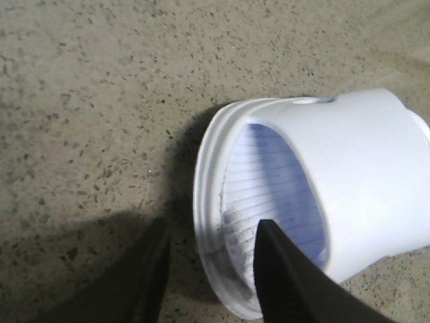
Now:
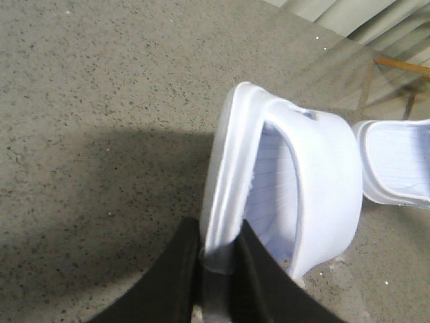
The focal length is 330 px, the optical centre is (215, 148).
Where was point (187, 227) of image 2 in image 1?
on the gripper
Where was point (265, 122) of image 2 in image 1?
moved
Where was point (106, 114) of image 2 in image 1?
[153, 13]
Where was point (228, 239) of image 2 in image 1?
moved
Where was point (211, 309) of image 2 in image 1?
moved
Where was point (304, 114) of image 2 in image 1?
moved
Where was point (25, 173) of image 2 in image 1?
[15, 93]
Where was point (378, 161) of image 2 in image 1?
out of view
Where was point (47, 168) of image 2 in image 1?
[54, 88]
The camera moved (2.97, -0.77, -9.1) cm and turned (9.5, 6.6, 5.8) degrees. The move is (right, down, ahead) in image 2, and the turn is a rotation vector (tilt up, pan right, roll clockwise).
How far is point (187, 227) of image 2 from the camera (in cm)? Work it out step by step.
In image 1: it moves with the camera, so can't triangulate
Depth ≈ 10.2 cm
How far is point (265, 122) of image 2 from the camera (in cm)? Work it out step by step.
In image 1: it moved, so can't triangulate
Depth ≈ 11.8 cm
